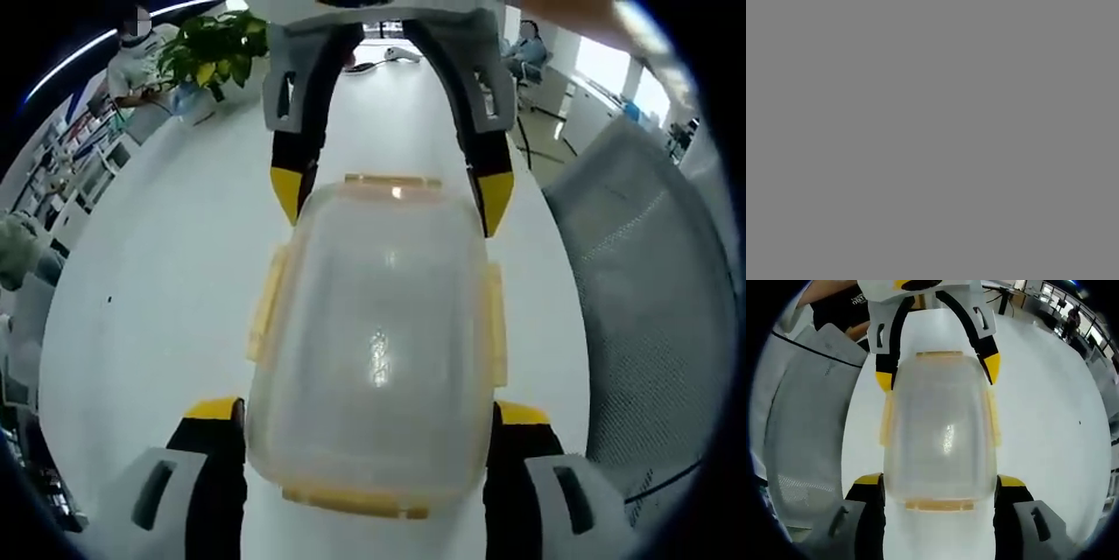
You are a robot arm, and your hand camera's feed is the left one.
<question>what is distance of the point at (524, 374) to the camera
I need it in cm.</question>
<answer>Estimated at 15.1 cm.</answer>
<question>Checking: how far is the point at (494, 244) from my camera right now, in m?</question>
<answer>Depth: 0.202 m.</answer>
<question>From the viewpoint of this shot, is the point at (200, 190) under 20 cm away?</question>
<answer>No.</answer>
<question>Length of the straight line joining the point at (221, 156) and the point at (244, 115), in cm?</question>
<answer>Approximately 18.9 cm.</answer>
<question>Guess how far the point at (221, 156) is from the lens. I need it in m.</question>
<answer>I'd estimate 0.314 m.</answer>
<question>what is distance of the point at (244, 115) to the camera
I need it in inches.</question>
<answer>Maybe 15.6 in.</answer>
